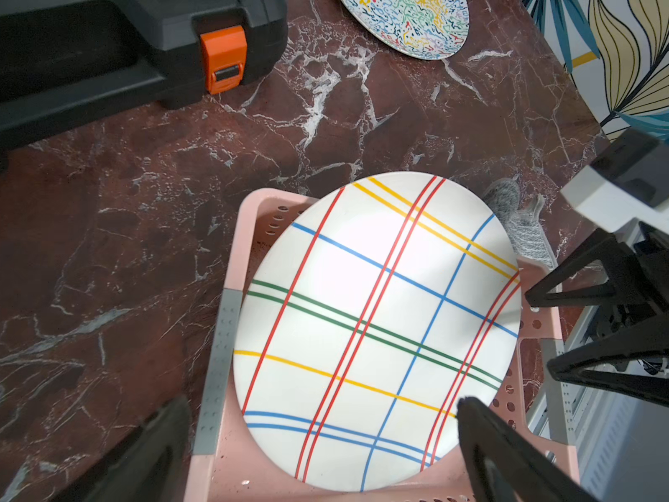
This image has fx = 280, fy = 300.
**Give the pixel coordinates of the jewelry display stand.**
The camera can't see the jewelry display stand from here.

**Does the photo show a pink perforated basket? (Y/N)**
Y

